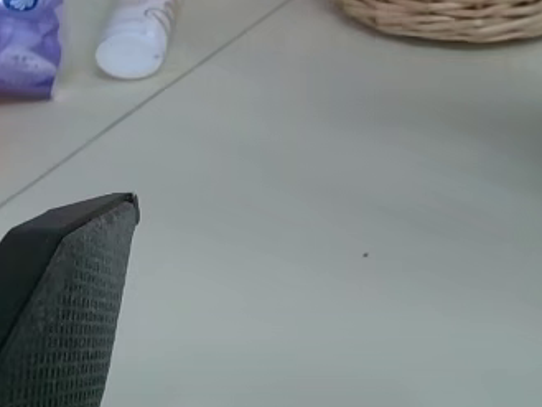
Q: Quick one: depth of the point at [27, 22] in centimetres? Reply in plain English.
A: It's 37.3 centimetres away.
Q: Quick one: depth of the point at [25, 282] in centimetres? Reply in plain English.
A: It's 7.0 centimetres away.
Q: Quick one: depth of the point at [27, 257] in centimetres? Reply in plain English.
A: It's 7.4 centimetres away.
Q: Quick one: depth of the point at [40, 388] in centimetres? Reply in plain English.
A: It's 7.0 centimetres away.
Q: Quick one: depth of the point at [17, 4] in centimetres? Reply in plain English.
A: It's 37.5 centimetres away.
